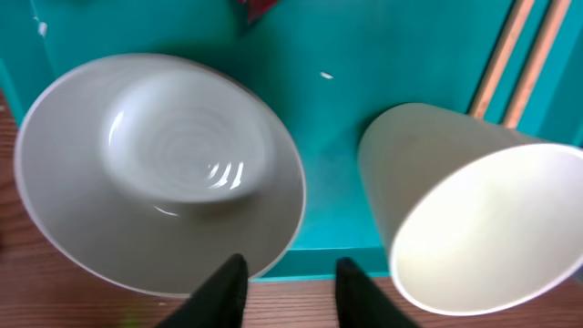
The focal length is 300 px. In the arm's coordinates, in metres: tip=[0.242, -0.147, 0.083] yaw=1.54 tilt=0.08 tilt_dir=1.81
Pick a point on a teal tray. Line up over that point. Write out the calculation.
Teal tray: at (339, 58)
Where the gripper would land: (281, 177)
Offset right in the picture ≈ 0.030 m
Offset up in the picture ≈ 0.056 m
Picture right, in the arm's axes = (cos(yaw), sin(yaw)) = (cos(1.54), sin(1.54)) = (0.031, 1.000)
Picture up, in the arm's axes = (-sin(yaw), cos(yaw)) = (-1.000, 0.031)
Move = offset right · picture right + offset up · picture up = 0.030 · (0.031, 1.000) + 0.056 · (-1.000, 0.031) = (-0.055, 0.032) m
Target = tip + move = (0.242, -0.147) + (-0.055, 0.032) = (0.187, -0.115) m
Distance to move = √((-0.055)² + 0.032²) = 0.064 m
Lined up to begin with (within 0.02 m)? 0.064 ≥ 0.02, so no
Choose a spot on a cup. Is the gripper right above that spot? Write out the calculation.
Cup: at (475, 186)
Where the gripper would land: (281, 177)
Offset right in the picture ≈ 0.090 m
Offset up in the picture ≈ 0.004 m
Picture right, in the arm's axes = (cos(yaw), sin(yaw)) = (cos(1.54), sin(1.54)) = (0.031, 1.000)
Picture up, in the arm's axes = (-sin(yaw), cos(yaw)) = (-1.000, 0.031)
Move = offset right · picture right + offset up · picture up = 0.090 · (0.031, 1.000) + 0.004 · (-1.000, 0.031) = (-0.001, 0.090) m
Target = tip + move = (0.242, -0.147) + (-0.001, 0.090) = (0.241, -0.057) m
Distance to move = √((-0.001)² + 0.090²) = 0.090 m
Lined up (within 0.02 m)? 0.090 ≥ 0.02, so no
